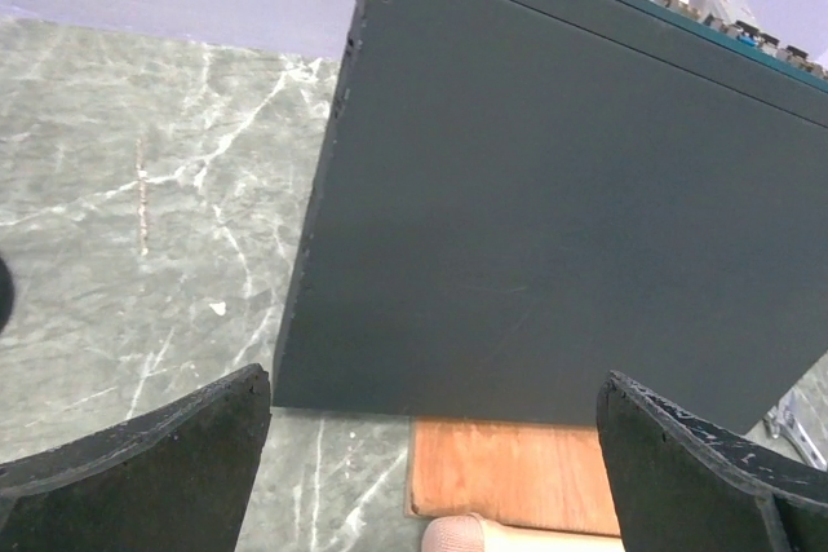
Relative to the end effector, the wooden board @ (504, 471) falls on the right.
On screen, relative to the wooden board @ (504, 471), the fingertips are higher.
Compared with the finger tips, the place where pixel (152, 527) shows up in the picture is lower.
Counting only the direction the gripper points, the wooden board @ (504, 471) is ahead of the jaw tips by 10 cm.
